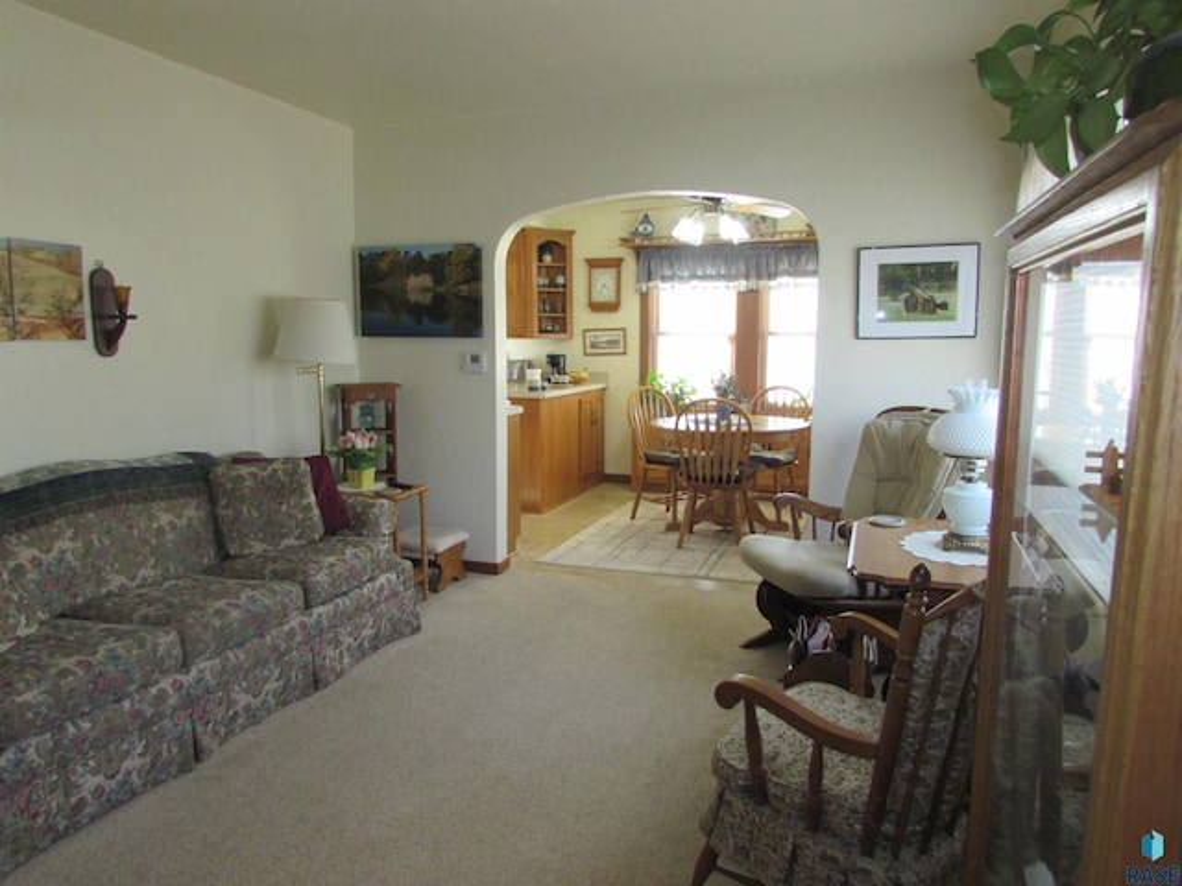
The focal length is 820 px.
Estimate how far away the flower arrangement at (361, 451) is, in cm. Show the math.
Edge pixels: (333, 448), (390, 448)
True span: about 29.7 cm
Span in pixels = 390 - 333 = 57 px
Distance = focal length * true span / span in pixels = 820 * 29.7 / 57 = 427.3 cm
